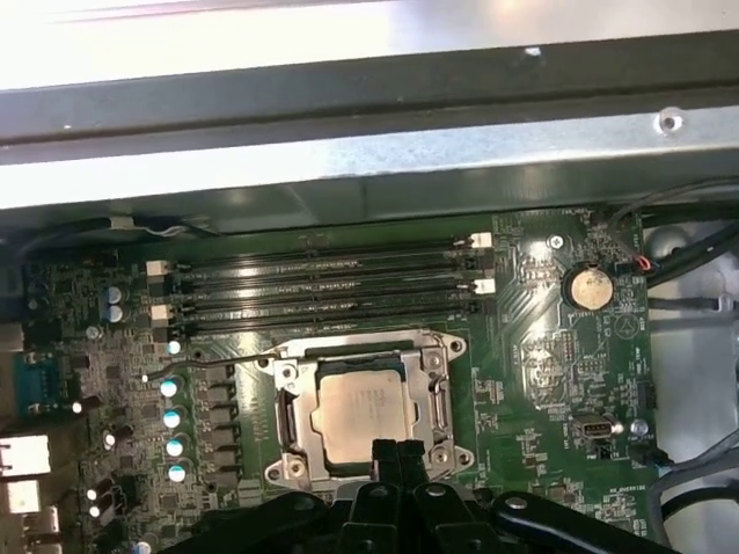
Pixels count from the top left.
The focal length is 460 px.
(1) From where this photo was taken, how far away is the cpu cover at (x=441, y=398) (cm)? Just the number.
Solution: 21.8
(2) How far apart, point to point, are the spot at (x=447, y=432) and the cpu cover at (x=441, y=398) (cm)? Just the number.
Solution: 1.8
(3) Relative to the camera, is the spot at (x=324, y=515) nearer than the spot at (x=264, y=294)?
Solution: Yes
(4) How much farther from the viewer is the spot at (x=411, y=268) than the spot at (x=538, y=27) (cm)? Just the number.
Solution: 14.9
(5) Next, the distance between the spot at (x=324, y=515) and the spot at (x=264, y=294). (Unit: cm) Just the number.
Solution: 13.1
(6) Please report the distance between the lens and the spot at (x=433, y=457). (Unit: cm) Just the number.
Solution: 21.8
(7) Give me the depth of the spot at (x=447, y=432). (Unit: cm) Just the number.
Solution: 21.9
